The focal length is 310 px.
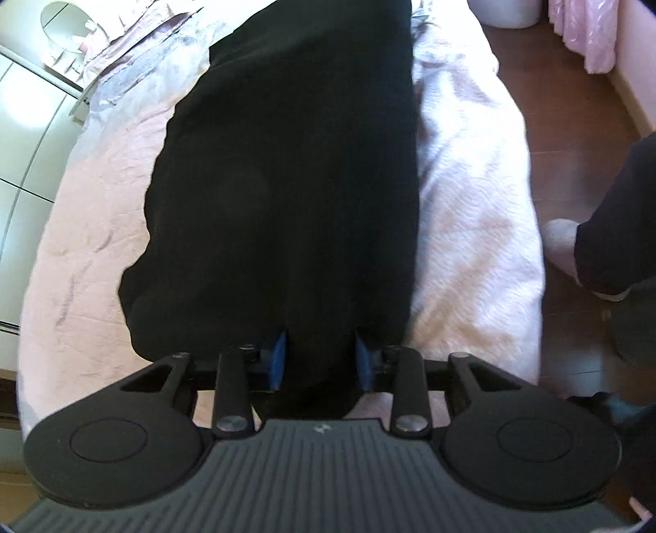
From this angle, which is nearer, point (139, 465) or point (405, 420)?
point (139, 465)

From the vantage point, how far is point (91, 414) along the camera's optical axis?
0.158ft

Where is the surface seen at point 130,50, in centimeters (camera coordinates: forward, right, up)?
(72.2, -71.6, 79.5)

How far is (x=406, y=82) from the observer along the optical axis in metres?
0.15

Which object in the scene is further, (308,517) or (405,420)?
(405,420)

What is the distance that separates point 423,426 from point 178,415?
2.12 inches

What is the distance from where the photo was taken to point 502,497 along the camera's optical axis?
0.03 meters

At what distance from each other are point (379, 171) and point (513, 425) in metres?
0.13

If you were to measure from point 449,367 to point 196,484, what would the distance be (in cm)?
7.9

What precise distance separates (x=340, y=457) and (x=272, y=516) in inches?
0.71

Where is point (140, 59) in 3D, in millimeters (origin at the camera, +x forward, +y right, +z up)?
(754, -674, 756)

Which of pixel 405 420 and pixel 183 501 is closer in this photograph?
pixel 183 501

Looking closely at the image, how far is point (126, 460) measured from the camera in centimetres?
3.9

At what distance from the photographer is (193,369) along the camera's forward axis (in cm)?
8.8

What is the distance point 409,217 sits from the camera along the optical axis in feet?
0.47

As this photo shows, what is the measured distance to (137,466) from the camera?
39 mm

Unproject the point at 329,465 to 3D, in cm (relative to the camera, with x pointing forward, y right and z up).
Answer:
(4.7, 0.1, -3.6)

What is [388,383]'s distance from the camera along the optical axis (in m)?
0.09

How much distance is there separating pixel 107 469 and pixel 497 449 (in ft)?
0.25

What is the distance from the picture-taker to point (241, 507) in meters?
0.04

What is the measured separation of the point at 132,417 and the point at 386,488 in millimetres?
54
